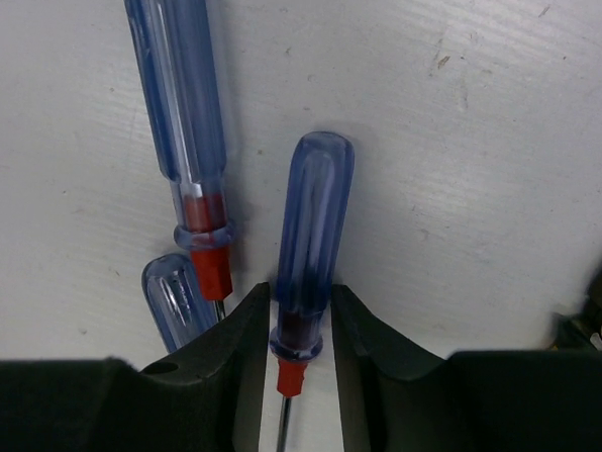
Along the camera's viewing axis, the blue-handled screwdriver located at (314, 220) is 4.7in out.
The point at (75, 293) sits 6.4in from the camera.
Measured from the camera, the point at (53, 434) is 1.2in away.
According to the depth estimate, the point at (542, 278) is 5.4in from the camera.
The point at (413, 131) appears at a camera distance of 4.7in.
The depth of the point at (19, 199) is 5.7in.
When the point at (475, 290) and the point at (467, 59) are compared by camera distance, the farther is the point at (475, 290).
